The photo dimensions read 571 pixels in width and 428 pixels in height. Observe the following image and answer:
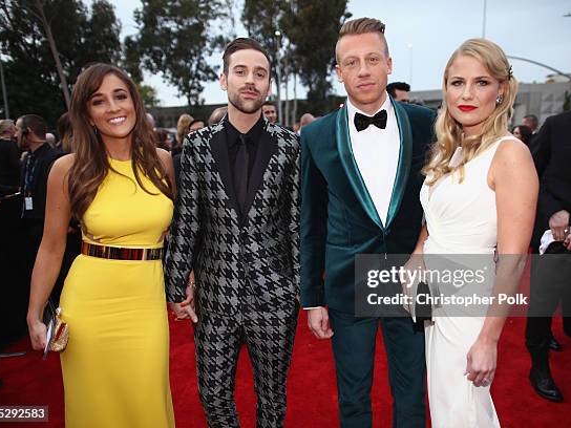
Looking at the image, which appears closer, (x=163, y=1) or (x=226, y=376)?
(x=226, y=376)

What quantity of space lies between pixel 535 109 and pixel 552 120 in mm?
38061

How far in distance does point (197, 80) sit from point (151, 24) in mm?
4893

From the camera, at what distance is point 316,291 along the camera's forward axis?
2.14 meters

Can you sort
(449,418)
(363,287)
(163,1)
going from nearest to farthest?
1. (449,418)
2. (363,287)
3. (163,1)

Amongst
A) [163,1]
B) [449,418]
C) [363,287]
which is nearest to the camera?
[449,418]

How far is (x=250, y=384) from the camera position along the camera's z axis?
11.4ft

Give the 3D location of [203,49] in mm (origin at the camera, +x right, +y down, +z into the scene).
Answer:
(-6179, -12340, 31575)

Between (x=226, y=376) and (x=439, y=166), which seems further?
(x=226, y=376)

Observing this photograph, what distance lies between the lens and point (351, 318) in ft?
7.01

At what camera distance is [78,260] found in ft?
7.22

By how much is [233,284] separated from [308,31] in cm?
2787

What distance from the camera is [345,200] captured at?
2028 millimetres

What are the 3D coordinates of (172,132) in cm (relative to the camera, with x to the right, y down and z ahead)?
(-756, -546, 2825)

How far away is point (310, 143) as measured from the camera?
2.14 m

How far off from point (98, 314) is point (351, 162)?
1.46 metres

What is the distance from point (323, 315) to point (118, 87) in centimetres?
158

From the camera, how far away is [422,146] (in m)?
2.07

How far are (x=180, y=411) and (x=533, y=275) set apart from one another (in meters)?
2.94

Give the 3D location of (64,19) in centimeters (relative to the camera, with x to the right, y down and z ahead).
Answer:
(-1275, -1124, 2449)

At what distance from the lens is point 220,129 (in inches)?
87.9

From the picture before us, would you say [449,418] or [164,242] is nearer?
[449,418]

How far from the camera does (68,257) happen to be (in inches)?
181
